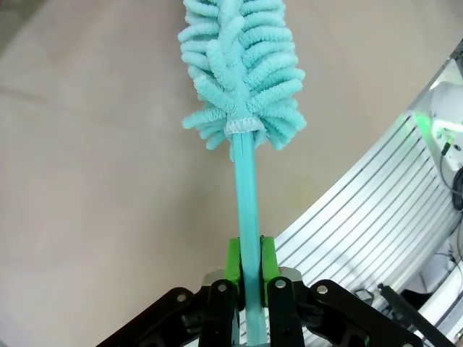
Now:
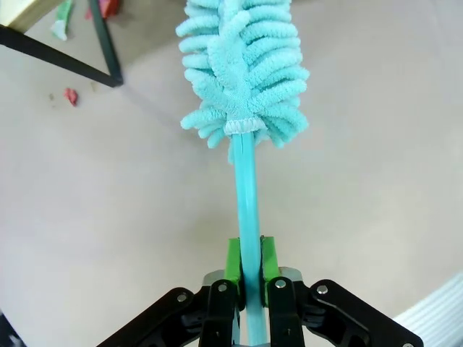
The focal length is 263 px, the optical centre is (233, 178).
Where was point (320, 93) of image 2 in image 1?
[122, 17]
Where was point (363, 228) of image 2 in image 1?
hidden
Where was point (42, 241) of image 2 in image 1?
out of view
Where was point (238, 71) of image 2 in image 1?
moved
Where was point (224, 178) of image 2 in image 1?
[67, 118]
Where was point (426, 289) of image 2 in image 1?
[335, 166]
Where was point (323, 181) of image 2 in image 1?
[146, 86]
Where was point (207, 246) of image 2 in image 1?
[76, 181]
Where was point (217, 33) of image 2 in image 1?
moved
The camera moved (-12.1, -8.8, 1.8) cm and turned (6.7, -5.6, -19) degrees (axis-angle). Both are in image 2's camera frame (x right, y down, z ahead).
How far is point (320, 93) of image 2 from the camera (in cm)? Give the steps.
In image 1: (122, 17)
Lens distortion: too large to triangulate
Estimated depth ≈ 23.5 cm
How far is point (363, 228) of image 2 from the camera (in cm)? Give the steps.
In image 1: hidden, so can't triangulate
Estimated depth ≈ 25.4 cm
